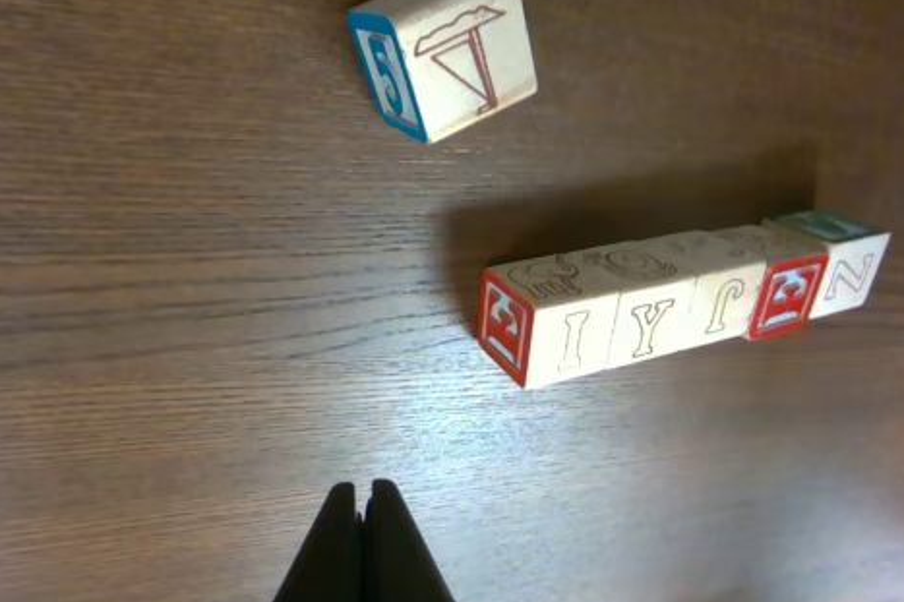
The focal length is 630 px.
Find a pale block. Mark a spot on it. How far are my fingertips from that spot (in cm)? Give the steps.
Where the fingertips would meet: pixel (363, 513), depth ≈ 9.5 cm
Pale block: pixel (856, 242), depth ≈ 22.1 cm
Ahead = object depth − fingertip depth = 22.1 − 9.5 = 12.6 cm
Right of the fingertips ≈ 17.4 cm
Down from the fingertips ≈ -5.1 cm
Straight-line distance = √(ahead² + right² + down²) = √(12.6² + 17.4² + (-5.1)²) = 22.1 cm
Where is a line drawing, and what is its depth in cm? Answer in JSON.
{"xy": [455, 35], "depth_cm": 13.6}
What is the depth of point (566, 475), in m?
0.268
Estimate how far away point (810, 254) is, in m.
0.215
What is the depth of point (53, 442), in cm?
17.7
